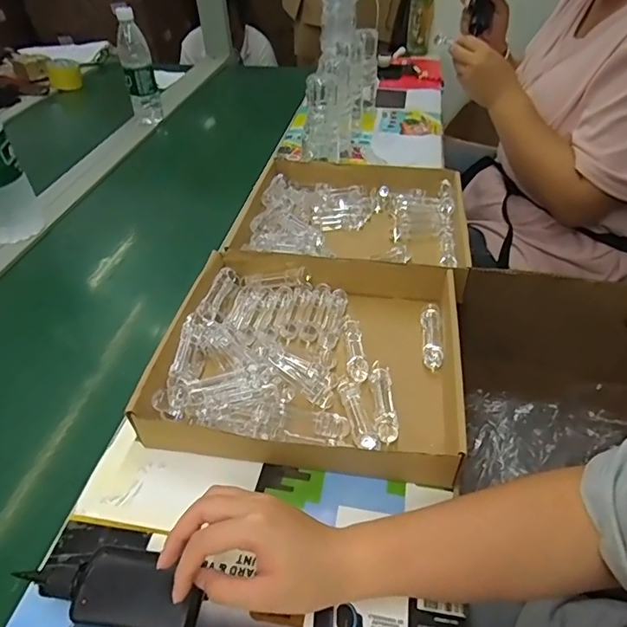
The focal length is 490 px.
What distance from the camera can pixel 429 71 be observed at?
1.385m

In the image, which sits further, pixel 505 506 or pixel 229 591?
pixel 505 506

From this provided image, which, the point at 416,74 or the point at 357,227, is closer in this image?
the point at 357,227

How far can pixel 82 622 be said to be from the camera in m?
0.359

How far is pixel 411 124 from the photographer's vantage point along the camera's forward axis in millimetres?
1115

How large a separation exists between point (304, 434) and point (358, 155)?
0.697 m

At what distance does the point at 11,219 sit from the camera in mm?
771

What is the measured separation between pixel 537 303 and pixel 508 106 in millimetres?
336

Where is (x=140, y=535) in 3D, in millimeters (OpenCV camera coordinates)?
(-149, 192, 423)

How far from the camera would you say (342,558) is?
13.89 inches

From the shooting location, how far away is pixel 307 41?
2071 millimetres

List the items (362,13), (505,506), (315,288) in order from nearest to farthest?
(505,506)
(315,288)
(362,13)

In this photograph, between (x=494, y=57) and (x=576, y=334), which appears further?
(x=576, y=334)

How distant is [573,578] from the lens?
359 millimetres

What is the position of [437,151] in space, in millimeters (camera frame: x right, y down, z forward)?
(261, -339, 1028)

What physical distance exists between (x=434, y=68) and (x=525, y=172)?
741 mm

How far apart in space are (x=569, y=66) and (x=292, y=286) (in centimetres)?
61.5

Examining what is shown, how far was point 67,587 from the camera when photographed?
1.226 ft

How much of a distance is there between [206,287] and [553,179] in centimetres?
55.1

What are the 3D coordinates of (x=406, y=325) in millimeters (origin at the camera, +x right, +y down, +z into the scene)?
(114, 14, 601)

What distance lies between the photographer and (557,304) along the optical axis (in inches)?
33.77

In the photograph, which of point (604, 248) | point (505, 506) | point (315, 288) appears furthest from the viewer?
point (604, 248)

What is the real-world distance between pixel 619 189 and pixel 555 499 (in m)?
0.517
